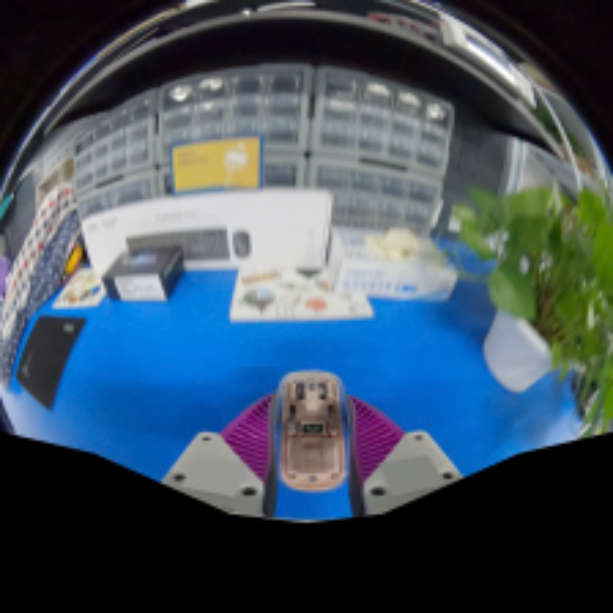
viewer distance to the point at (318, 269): 437mm
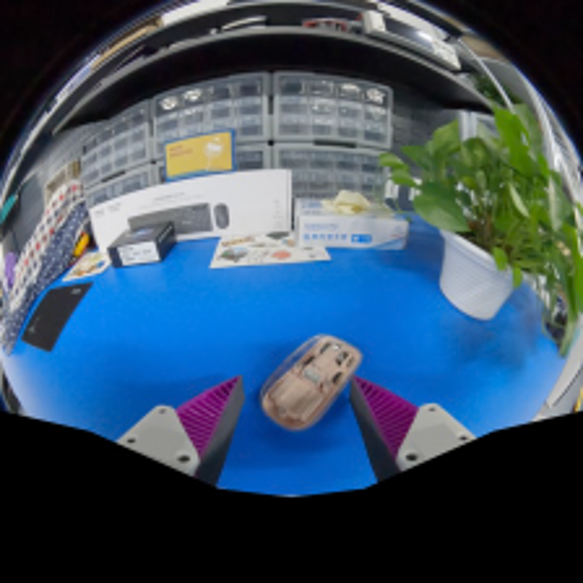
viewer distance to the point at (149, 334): 249mm
